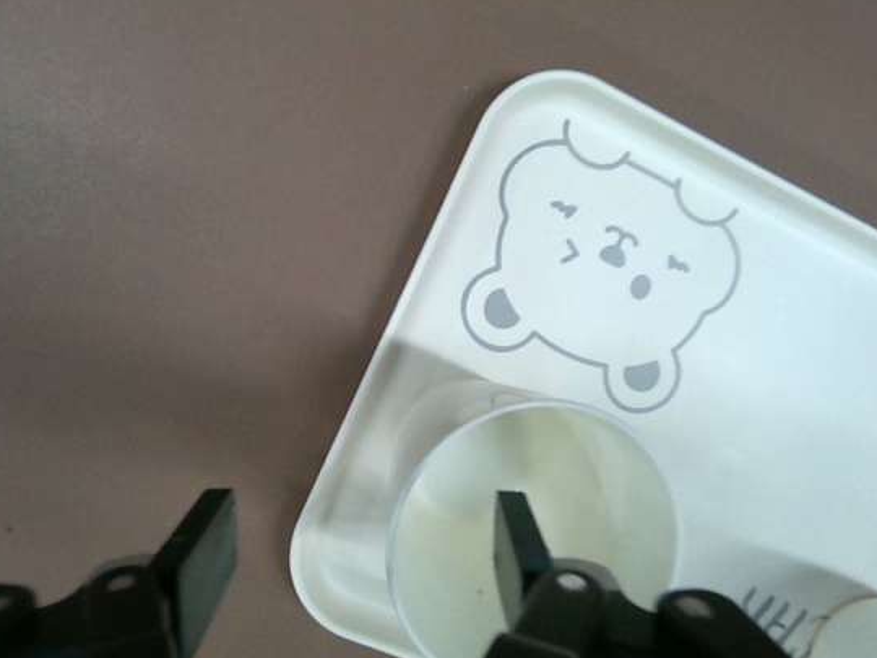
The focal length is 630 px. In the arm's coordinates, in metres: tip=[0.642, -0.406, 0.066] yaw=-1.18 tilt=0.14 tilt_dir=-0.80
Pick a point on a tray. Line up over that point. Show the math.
Tray: at (788, 329)
Going straight down, the gripper lands at: (352, 467)
Offset right in the picture ≈ 0.175 m
Offset up in the picture ≈ 0.045 m
Picture right, in the arm's axes = (cos(yaw), sin(yaw)) = (cos(-1.18), sin(-1.18)) = (0.381, -0.925)
Picture up, in the arm's axes = (-sin(yaw), cos(yaw)) = (0.925, 0.381)
Move = offset right · picture right + offset up · picture up = 0.175 · (0.381, -0.925) + 0.045 · (0.925, 0.381) = (0.108, -0.145) m
New position = tip + move = (0.642, -0.406) + (0.108, -0.145) = (0.750, -0.551) m
Distance to move = √(0.108² + (-0.145)²) = 0.181 m
Lined up to begin with (within 0.02 m)? 0.181 ≥ 0.02, so no
